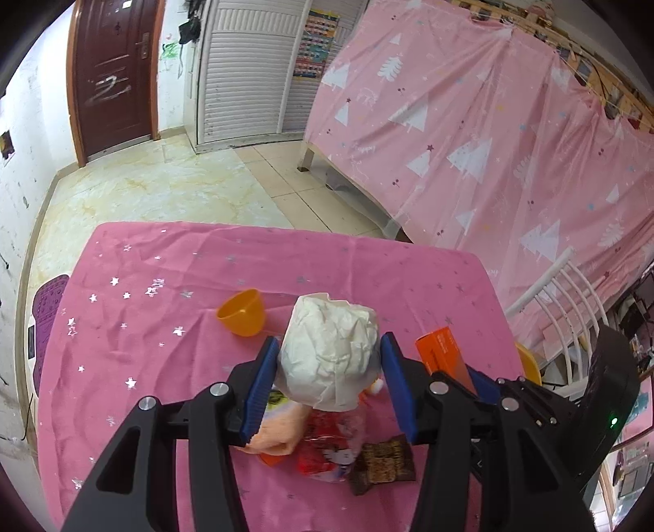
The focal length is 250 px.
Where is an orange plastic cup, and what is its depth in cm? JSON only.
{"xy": [241, 313], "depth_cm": 18.5}
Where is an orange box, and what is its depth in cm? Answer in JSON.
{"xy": [439, 351], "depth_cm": 18.0}
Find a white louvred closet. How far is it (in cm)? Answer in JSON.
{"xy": [248, 96], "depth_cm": 152.6}
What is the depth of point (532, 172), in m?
0.735
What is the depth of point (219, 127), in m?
1.609
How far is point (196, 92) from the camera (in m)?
1.258
